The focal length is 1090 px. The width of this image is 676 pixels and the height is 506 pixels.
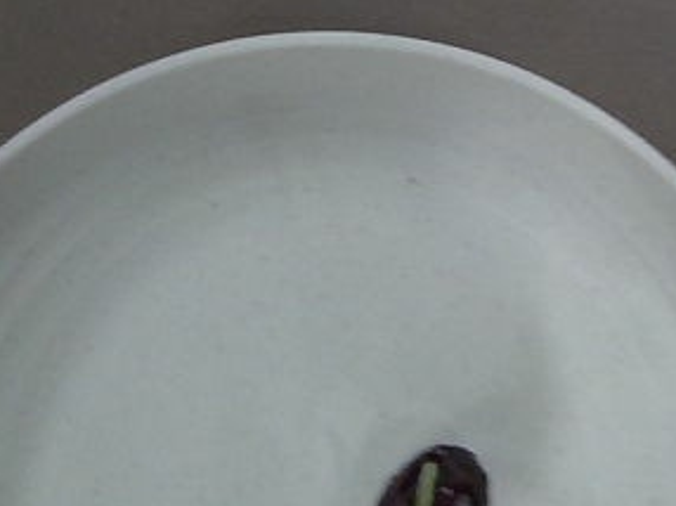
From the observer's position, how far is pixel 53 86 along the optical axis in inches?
9.88

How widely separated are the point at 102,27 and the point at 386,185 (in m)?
0.074

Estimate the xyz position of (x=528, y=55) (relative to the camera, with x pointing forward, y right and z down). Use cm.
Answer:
(24.0, 4.3, -4.4)

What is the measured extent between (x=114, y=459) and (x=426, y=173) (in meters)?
0.089

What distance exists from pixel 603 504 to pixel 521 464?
0.020 meters

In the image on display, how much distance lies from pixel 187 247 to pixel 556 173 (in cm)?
8.0

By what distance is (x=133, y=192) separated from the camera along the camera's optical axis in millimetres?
236

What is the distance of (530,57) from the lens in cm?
24.0

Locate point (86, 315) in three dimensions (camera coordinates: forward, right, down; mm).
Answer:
(241, -52, 13)

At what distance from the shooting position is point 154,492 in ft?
0.799

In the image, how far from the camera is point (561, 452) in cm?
23.6

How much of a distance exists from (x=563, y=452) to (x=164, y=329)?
3.52 inches

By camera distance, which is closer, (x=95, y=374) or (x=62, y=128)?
(x=62, y=128)

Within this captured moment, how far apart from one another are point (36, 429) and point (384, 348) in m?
0.074

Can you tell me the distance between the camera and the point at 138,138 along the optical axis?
229 mm

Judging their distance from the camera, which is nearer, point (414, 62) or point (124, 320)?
point (414, 62)

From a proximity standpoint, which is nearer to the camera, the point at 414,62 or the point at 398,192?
the point at 414,62

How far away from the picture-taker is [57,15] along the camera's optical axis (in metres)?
0.251

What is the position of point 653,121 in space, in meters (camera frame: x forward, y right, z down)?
(0.238, 0.071, -0.029)

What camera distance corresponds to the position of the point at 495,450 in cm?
23.7

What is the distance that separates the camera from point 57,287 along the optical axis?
23.9cm
